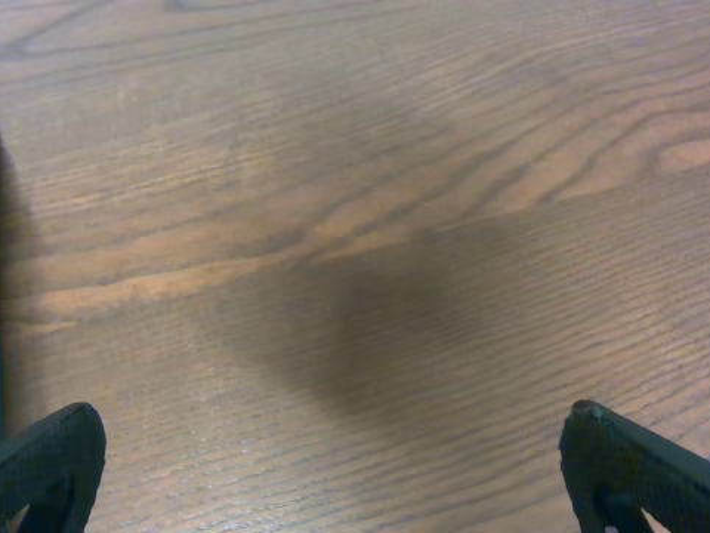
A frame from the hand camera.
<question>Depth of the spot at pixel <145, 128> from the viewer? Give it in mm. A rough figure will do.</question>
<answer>Approx. 324 mm.</answer>
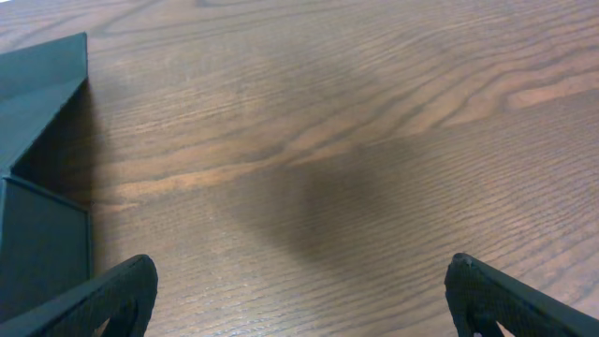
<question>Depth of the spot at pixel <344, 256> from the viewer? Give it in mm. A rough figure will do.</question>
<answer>Approx. 244 mm.</answer>
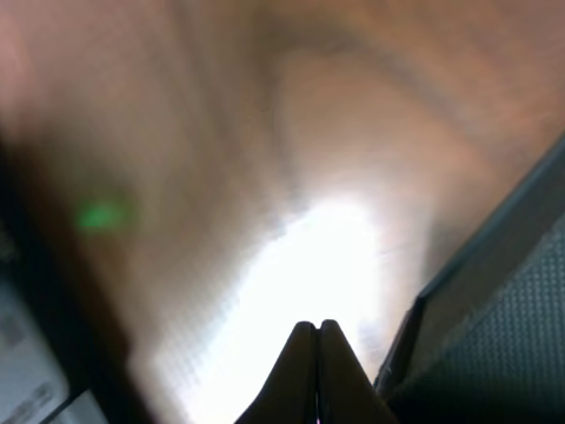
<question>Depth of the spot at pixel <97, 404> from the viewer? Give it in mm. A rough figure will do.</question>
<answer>Approx. 194 mm.</answer>
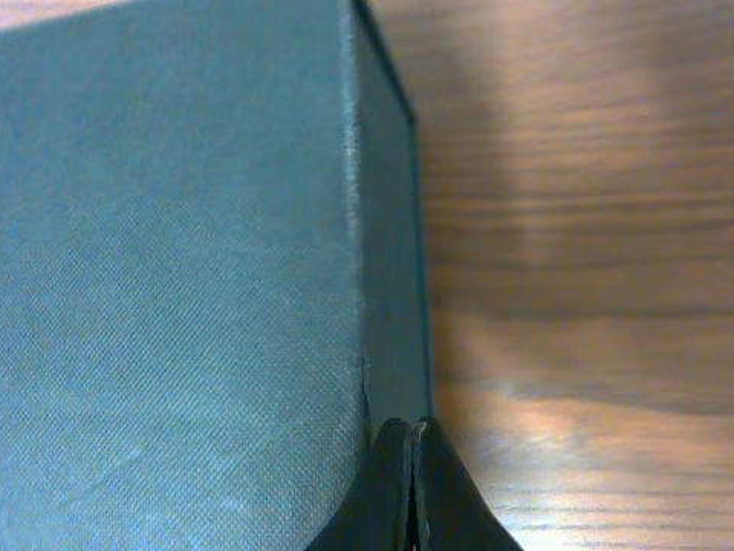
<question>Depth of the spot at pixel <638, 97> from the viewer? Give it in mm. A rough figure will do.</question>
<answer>Approx. 163 mm.</answer>
